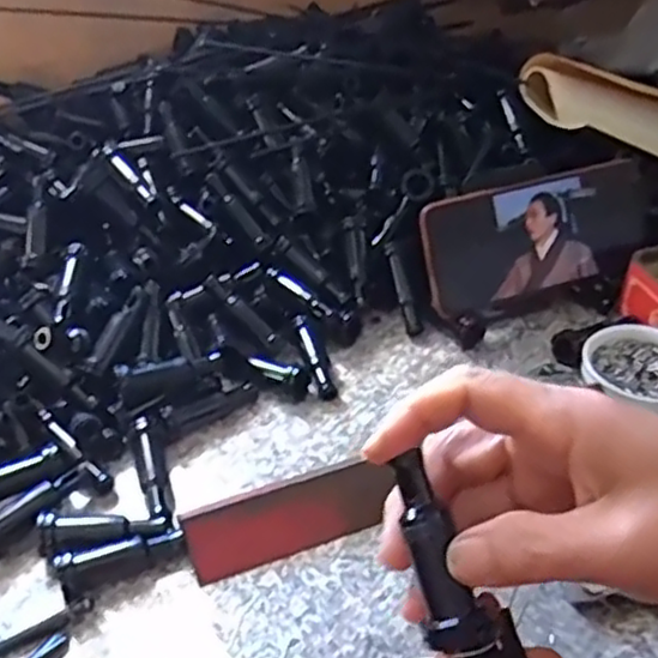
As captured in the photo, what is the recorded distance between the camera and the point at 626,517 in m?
0.234

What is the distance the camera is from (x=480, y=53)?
73.1 centimetres

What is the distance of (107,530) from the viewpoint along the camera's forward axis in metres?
0.411

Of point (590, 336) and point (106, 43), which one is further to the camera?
point (106, 43)

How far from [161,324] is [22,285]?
115 millimetres

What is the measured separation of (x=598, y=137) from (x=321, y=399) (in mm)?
308

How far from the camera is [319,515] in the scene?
42.2 cm

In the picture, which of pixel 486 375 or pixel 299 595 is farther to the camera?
pixel 299 595

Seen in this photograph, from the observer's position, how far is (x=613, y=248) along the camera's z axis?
1.911ft

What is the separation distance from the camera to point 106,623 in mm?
384

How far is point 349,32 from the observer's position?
2.164 ft

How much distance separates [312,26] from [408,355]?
0.292m

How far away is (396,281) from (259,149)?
15.2 cm

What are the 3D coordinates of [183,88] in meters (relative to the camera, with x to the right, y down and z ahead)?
(-0.117, -0.193, 0.639)

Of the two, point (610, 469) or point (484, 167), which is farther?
point (484, 167)

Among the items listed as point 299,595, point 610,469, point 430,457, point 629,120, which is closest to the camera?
point 610,469

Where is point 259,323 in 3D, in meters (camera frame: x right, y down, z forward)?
(-0.048, -0.004, 0.539)

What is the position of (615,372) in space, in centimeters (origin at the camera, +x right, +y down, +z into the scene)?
(18.4, 2.8, 50.7)

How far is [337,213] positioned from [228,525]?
0.872ft

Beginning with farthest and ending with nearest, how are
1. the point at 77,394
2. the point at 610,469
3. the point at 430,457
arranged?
the point at 77,394, the point at 430,457, the point at 610,469

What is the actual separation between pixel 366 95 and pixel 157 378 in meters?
0.294

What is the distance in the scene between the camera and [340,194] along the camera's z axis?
61.7 centimetres

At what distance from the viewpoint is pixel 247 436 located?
1.618 feet
